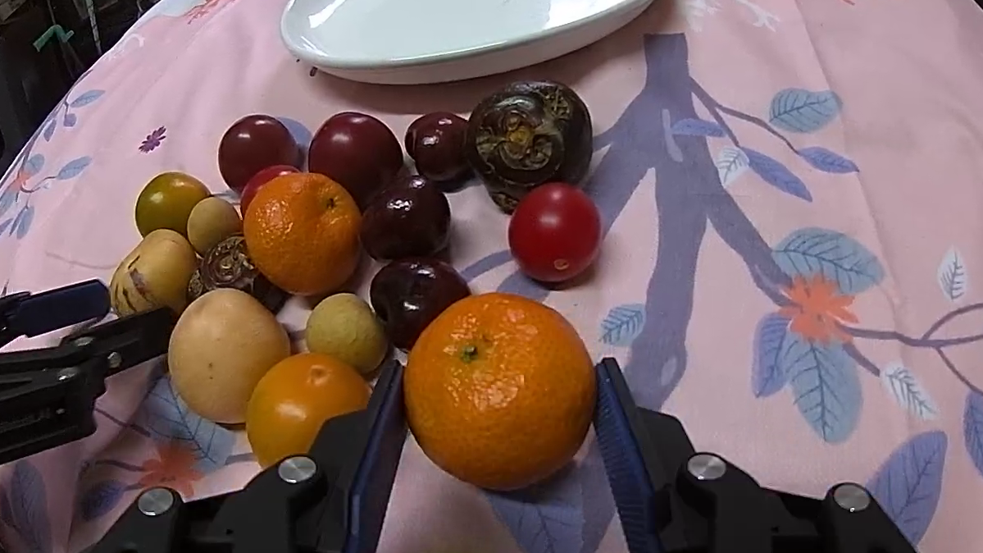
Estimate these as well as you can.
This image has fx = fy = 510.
open gripper how much for the large orange near (499, 388)?
around 4.2 cm

How far is the large orange near (499, 388) from where the picture was taken?
around 9.8 cm

